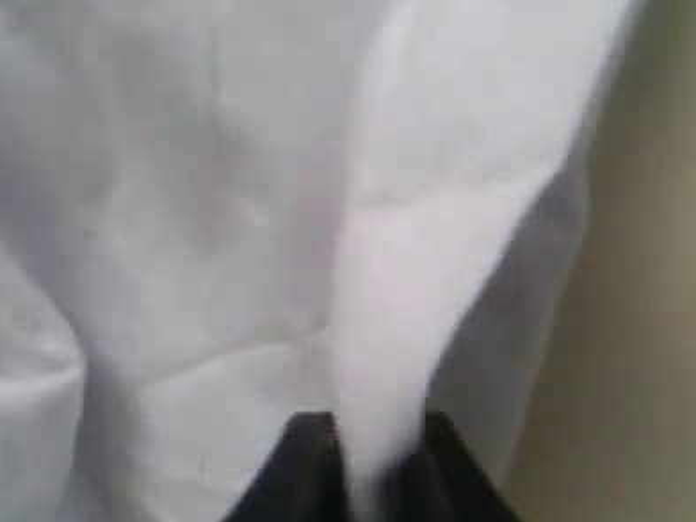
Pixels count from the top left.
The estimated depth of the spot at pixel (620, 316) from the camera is 17 cm.
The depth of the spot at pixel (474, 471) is 10 cm.
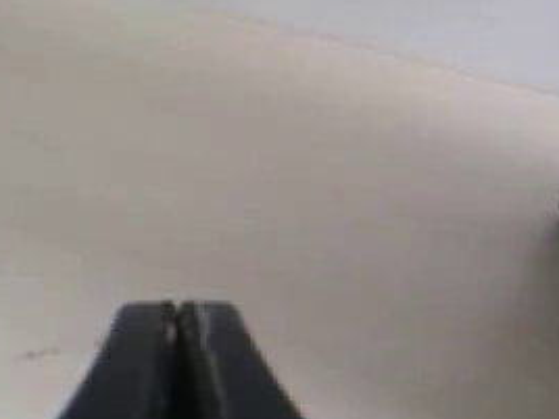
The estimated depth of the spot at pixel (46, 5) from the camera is 63 cm.
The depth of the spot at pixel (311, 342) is 44 cm.
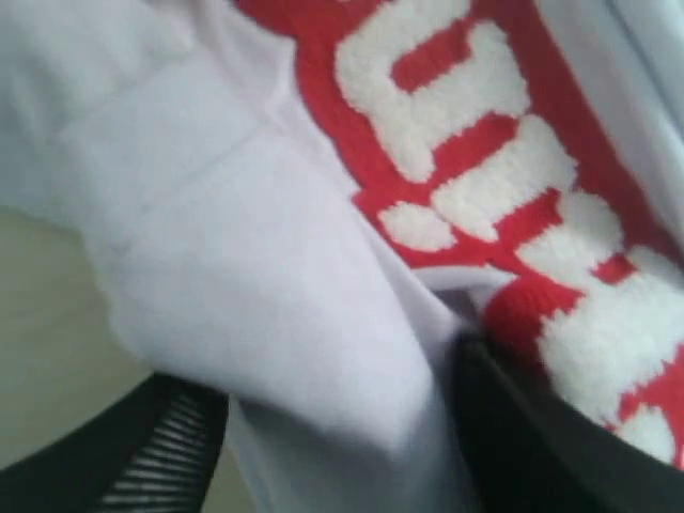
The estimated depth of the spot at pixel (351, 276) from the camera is 10 cm.
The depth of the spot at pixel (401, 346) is 11 cm.
